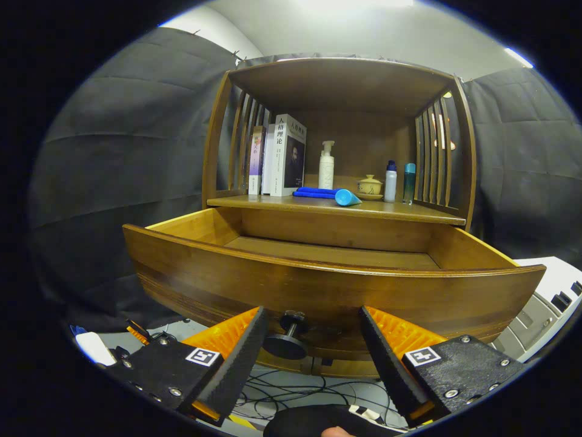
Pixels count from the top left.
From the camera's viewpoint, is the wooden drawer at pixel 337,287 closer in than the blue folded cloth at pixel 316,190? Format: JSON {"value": true}
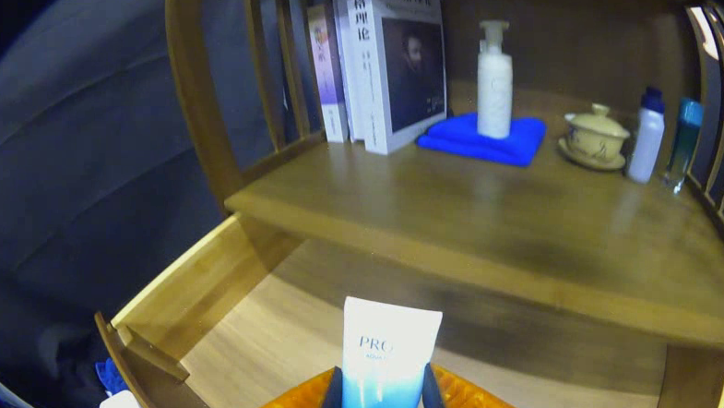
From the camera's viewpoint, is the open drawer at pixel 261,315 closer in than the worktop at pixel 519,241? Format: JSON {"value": false}
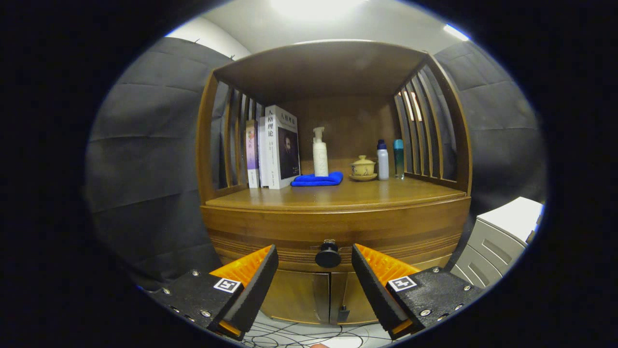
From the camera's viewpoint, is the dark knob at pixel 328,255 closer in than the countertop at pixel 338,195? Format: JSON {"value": true}
